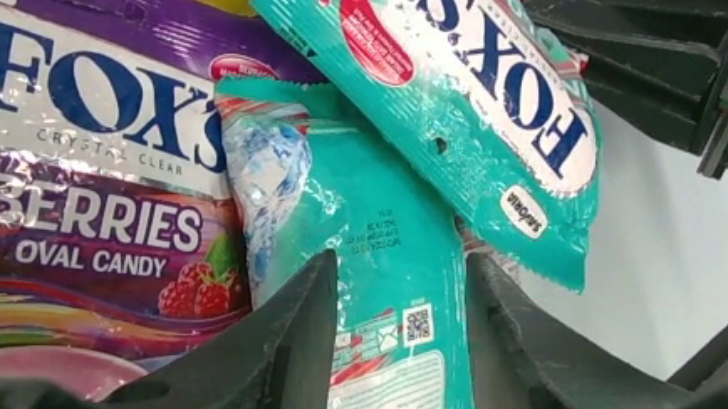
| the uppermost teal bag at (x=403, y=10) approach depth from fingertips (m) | 0.07 |
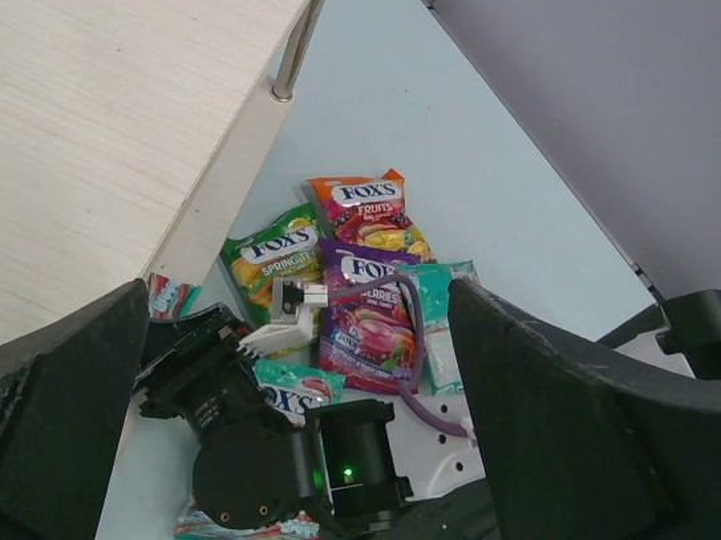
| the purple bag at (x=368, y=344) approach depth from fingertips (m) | 0.17 |
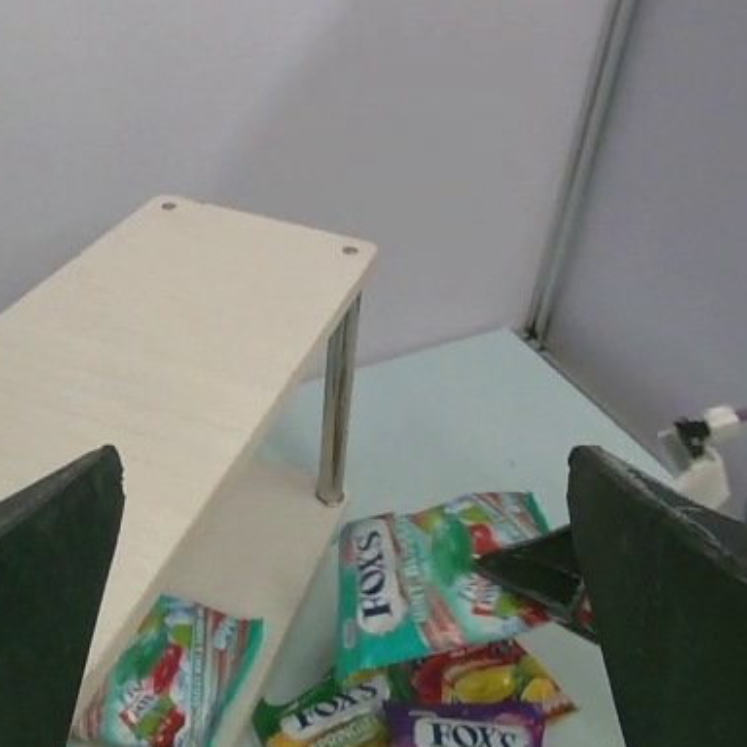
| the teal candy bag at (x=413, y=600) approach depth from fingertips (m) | 0.13 |
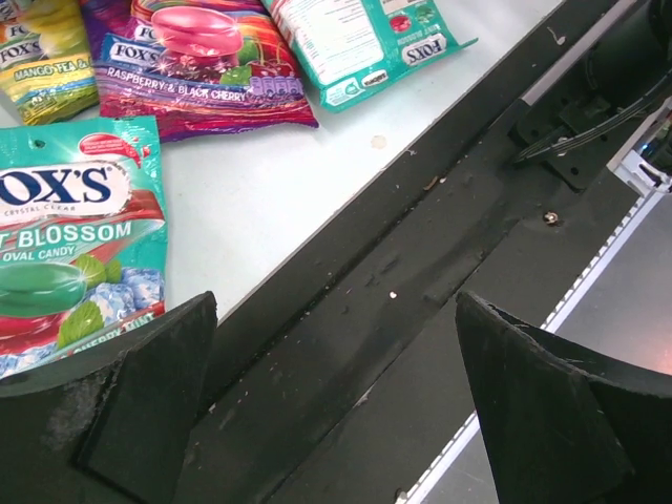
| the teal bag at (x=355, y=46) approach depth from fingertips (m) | 0.20 |
